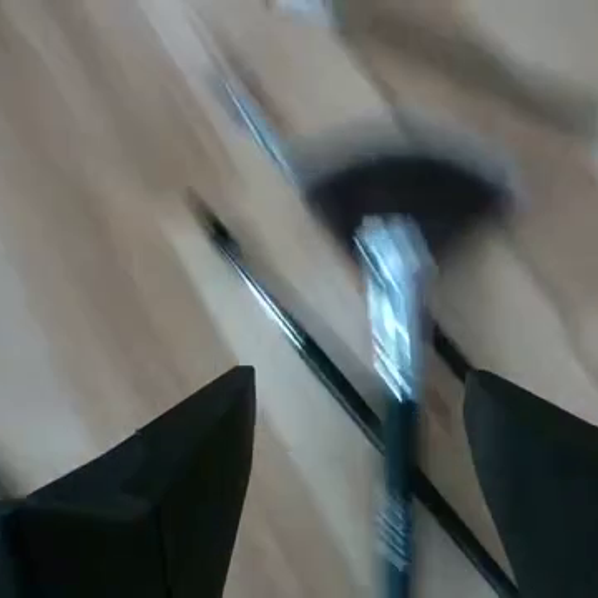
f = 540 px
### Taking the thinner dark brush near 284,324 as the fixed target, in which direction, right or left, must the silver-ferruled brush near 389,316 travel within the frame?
left

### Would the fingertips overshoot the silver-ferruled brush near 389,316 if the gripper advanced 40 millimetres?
no

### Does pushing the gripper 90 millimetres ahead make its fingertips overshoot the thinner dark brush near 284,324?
yes

